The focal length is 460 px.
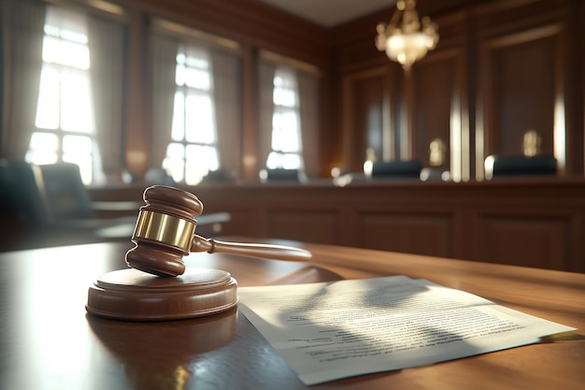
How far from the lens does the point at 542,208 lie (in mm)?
2490

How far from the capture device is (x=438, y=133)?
767cm

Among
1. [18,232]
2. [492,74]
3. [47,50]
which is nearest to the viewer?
[18,232]

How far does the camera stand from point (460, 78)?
7.31 m

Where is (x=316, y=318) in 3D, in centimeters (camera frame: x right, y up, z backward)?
(3, -15, -55)

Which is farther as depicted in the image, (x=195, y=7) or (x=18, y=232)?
(x=195, y=7)

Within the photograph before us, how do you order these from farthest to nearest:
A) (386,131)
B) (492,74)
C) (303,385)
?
1. (386,131)
2. (492,74)
3. (303,385)

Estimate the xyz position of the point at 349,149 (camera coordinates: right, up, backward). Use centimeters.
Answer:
(113, 90, -904)

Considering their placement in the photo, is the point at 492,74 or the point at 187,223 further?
the point at 492,74

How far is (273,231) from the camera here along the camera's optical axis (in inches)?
138

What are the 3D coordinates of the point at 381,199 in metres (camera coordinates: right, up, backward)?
(0.59, -0.03, -3.04)

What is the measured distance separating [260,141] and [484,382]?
7.82 m

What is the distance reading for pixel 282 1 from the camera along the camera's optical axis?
7.78 metres

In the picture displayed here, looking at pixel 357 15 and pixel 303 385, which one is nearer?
pixel 303 385

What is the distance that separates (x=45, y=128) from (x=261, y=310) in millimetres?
5903

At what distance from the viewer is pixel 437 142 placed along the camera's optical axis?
25.2ft

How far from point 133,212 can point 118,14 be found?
3.43 meters

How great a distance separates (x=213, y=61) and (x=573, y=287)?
7183mm

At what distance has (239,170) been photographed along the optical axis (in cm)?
772

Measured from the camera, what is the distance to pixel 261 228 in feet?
11.7

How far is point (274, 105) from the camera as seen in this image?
8352mm

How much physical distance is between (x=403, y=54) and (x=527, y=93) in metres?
2.19

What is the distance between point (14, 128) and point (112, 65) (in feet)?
5.04
